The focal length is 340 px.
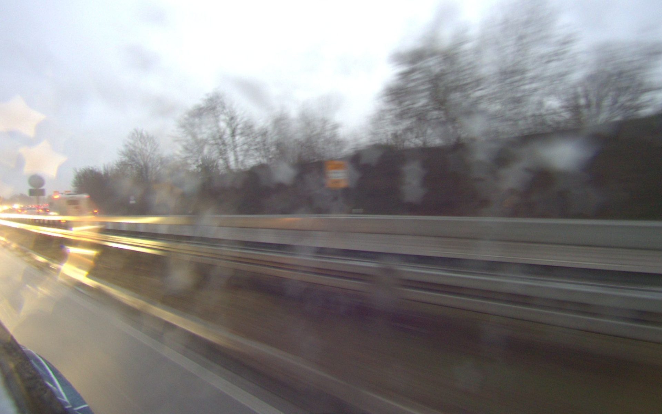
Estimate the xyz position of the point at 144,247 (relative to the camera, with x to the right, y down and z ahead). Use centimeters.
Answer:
(-411, 93, 782)

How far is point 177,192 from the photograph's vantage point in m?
47.9

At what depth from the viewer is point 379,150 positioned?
25127mm

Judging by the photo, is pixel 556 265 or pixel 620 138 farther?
pixel 620 138

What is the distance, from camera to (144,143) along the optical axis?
59.3 m

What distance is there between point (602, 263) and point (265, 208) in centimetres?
3216

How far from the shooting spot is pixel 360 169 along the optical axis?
87.7 feet

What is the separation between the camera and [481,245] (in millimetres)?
3189

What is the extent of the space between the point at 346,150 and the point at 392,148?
4037mm

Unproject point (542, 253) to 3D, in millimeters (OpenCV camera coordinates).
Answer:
(1879, 399, 2979)

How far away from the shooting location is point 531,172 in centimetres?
1820

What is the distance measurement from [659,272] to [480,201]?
1899 centimetres

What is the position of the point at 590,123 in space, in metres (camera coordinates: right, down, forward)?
(13.38, -4.05, 17.39)

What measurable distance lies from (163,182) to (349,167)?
3510 cm

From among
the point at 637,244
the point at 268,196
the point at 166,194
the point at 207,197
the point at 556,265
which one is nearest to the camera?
the point at 637,244

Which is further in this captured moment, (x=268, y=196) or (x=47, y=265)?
(x=268, y=196)

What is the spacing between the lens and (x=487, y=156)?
22972 mm

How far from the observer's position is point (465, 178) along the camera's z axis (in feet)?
64.7

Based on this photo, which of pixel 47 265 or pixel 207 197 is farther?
pixel 207 197

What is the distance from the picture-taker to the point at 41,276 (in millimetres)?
8276

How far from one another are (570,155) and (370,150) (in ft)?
48.7

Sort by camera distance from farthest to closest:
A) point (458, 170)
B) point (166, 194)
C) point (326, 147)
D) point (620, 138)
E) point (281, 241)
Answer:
1. point (166, 194)
2. point (326, 147)
3. point (458, 170)
4. point (620, 138)
5. point (281, 241)

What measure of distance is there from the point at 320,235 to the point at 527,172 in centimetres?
1949
